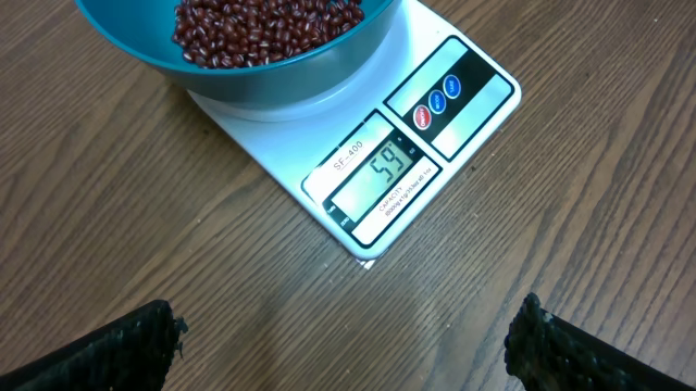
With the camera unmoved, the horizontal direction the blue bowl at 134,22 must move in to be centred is right.
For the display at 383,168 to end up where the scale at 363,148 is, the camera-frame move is 1.2 centimeters to the left, 1.3 centimeters up and 0.2 centimeters forward.
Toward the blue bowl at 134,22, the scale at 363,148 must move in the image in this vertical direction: up.
